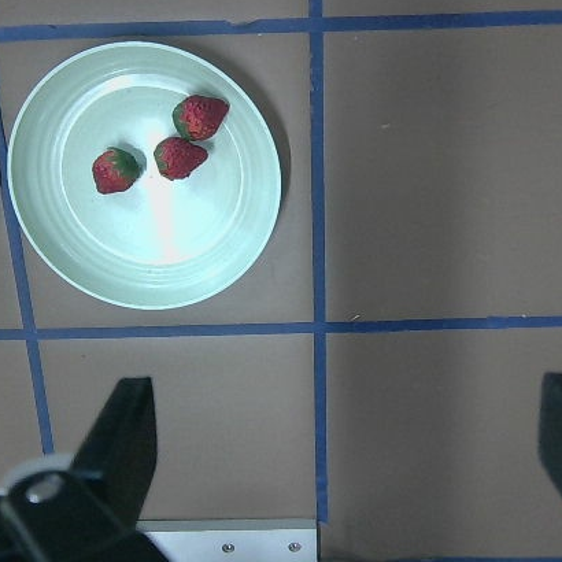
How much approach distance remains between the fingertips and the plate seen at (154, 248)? ~337 millimetres
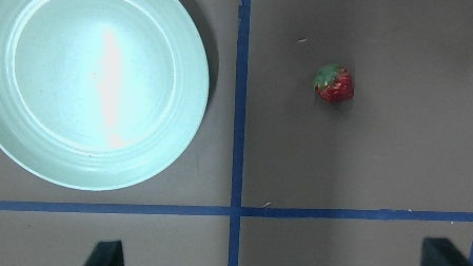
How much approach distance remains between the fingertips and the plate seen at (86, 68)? ~272 millimetres
